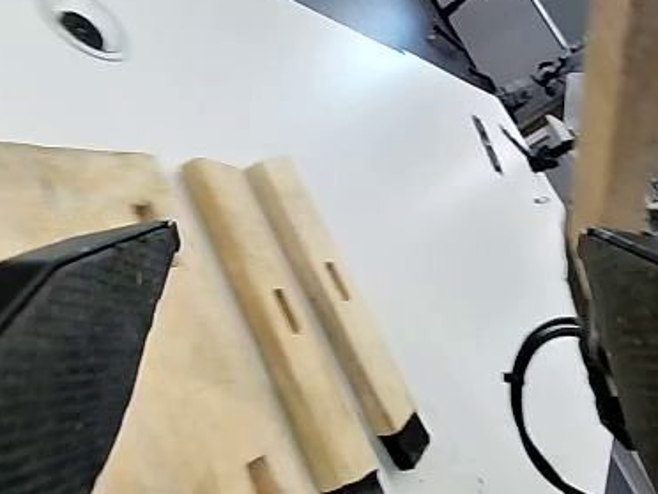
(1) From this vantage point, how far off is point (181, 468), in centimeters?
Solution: About 23.4 cm.
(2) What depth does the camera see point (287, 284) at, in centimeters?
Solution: The depth is 34.6 cm.
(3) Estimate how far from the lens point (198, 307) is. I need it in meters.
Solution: I'd say 0.285 m.
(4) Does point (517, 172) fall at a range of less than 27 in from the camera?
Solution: no
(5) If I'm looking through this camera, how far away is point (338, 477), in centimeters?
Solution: Roughly 30.0 cm from the viewpoint.
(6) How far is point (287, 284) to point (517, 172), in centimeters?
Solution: They're about 97.3 cm apart.
